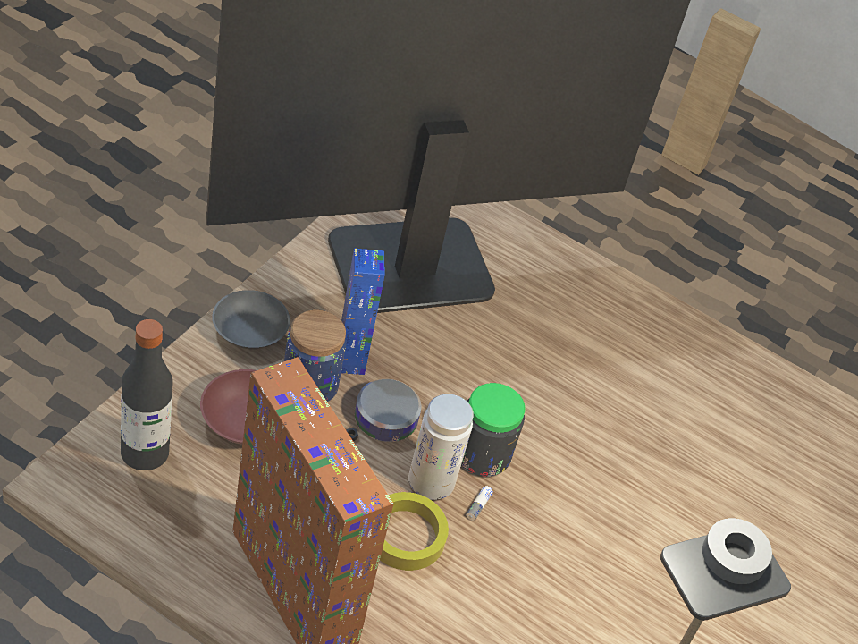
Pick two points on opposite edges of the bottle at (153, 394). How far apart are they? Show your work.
True size: about 5.9 cm
Edge pixels: (121, 394), (172, 395)
Size in the image = sqrt((172 - 121)^2 + (395 - 394)^2) = 51 px
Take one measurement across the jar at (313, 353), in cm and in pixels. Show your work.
True size: about 7.4 cm
Edge pixels: (286, 348), (343, 359)
Size in the image = sqrt((343 - 286)^2 + (359 - 348)^2) = 58 px
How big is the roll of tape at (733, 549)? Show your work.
True size: about 6.6 cm
Edge pixels: (708, 535), (766, 567)
Size in the image = sqrt((766 - 708)^2 + (567 - 535)^2) = 66 px
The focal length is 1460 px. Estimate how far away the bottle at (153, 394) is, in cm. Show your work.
Distance from the camera = focal length * true size / size in the image = 1460 * 5.9 / 51 = 168.9 cm
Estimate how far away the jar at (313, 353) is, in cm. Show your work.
Distance from the camera = focal length * true size / size in the image = 1460 * 7.4 / 58 = 186.3 cm
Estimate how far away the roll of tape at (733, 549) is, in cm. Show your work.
Distance from the camera = focal length * true size / size in the image = 1460 * 6.6 / 66 = 146.0 cm
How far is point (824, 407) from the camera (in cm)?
208.2
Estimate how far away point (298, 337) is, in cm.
185.5
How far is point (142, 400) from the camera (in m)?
1.72
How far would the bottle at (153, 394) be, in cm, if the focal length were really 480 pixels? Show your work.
Distance from the camera = focal length * true size / size in the image = 480 * 5.9 / 51 = 55.5 cm
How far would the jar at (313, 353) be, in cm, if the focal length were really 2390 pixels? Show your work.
Distance from the camera = focal length * true size / size in the image = 2390 * 7.4 / 58 = 304.9 cm
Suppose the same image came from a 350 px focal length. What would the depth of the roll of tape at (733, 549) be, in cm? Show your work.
Distance from the camera = focal length * true size / size in the image = 350 * 6.6 / 66 = 35.0 cm
